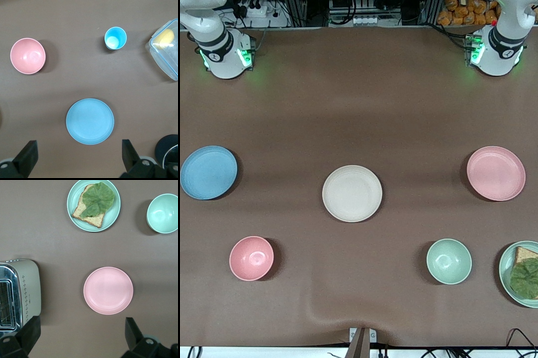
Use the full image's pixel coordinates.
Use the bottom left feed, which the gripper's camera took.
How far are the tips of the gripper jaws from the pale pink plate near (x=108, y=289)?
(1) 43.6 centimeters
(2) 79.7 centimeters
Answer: 1
